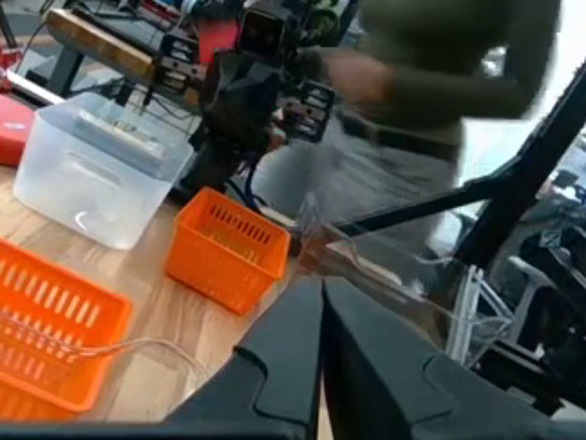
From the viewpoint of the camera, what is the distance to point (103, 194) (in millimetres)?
528

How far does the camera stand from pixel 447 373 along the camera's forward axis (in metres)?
0.070

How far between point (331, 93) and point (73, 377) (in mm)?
402

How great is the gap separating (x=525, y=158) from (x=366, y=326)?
29.39 inches

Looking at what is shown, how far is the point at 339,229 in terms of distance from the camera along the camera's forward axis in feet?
2.603

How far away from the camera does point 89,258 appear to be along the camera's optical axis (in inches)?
20.38

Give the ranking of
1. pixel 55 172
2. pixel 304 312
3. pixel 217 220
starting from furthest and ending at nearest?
pixel 217 220, pixel 55 172, pixel 304 312

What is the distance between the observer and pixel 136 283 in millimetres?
525

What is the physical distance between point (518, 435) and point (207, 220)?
633 mm

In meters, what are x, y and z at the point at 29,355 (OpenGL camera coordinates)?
(-0.146, -0.075, -0.321)

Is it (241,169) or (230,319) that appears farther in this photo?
(241,169)

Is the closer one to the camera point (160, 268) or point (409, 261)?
point (160, 268)

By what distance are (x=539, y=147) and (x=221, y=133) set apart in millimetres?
411

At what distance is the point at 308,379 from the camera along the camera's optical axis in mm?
68

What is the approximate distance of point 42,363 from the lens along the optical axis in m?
0.323

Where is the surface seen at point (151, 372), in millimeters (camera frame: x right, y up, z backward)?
(-104, -111, -427)

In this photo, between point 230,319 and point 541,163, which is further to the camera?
point 541,163

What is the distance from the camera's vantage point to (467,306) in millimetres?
778

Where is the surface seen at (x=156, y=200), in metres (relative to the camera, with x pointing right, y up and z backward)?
(-0.128, 0.019, -0.544)

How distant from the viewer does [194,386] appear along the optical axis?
0.439m

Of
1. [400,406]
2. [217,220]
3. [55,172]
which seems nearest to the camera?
[400,406]

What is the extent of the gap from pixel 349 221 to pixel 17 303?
48.2 centimetres

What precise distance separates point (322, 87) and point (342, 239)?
242 mm
